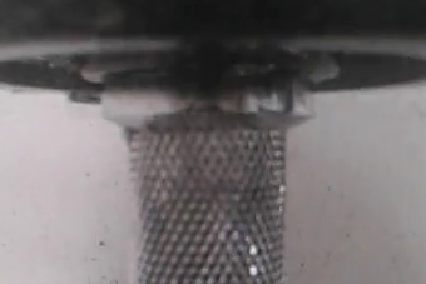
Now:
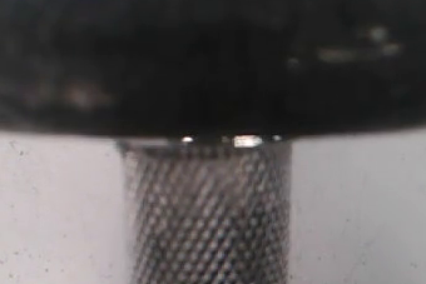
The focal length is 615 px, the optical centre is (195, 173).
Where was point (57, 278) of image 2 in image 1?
[6, 260]
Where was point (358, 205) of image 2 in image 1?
[345, 169]
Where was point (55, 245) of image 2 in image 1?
[4, 224]
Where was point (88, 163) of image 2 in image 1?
[37, 129]
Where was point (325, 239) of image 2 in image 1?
[307, 209]
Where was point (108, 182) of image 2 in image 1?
[61, 150]
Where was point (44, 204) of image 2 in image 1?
out of view
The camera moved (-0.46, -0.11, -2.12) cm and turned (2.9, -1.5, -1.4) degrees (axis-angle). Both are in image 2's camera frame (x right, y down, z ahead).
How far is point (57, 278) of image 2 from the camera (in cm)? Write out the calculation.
Match in image 1: (6, 260)
Lens distortion: small
Without the rotation = (6, 260) rotated by (-2.9, 1.5, 1.4) degrees = (20, 287)
Disparity in x = 20 - 57 = -37 px
Pixels from centre = 20 - 195 = -175 px
Depth = (focal length · move right - pixels from centre · move ahead) / disparity = (615 · (-0.46) - (-175) · (-2.12)) / (-37) = (-282.9 - 371) / (-37) = -653.9 / (-37) = 17.7 cm
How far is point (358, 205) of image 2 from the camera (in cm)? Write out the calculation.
Match in image 1: (345, 169)
Lens distortion: small
Without the rotation = (345, 169) rotated by (-2.9, 1.5, 1.4) degrees = (362, 204)
Disparity in x = 362 - 358 = 4 px, too small to triangulate
Depth ≈ 17.2 cm
